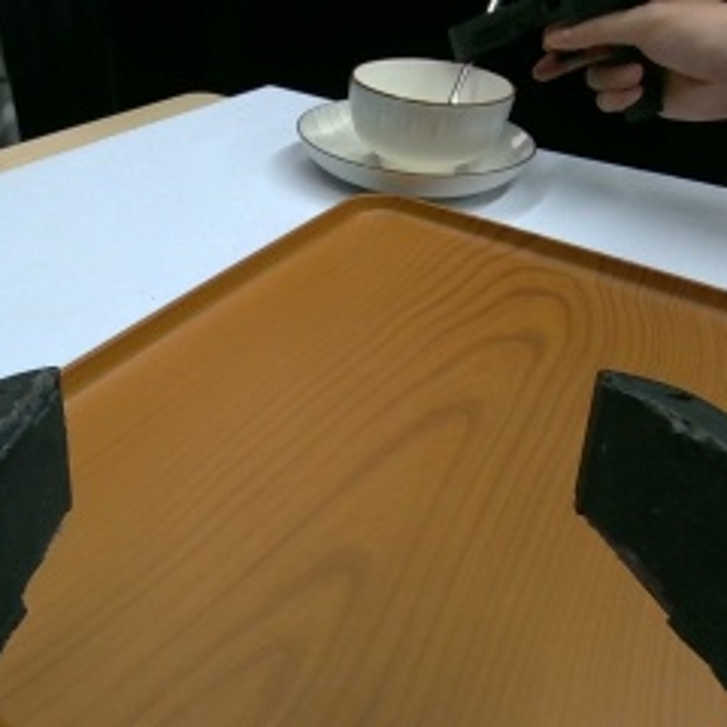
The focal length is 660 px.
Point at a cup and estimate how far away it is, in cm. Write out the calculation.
Position in the image: (428, 134)
Edge pixels: (352, 115), (507, 115)
Size in the image = 507 - 352 = 155 px
True size ≈ 10.5 cm
Depth = focal length × true size / size in the image = 660 × 10.5 / 155 = 44.7 cm
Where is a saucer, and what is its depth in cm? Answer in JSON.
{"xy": [340, 152], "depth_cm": 49.1}
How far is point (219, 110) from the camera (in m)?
0.629
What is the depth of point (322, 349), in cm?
31.6
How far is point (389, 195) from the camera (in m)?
0.444
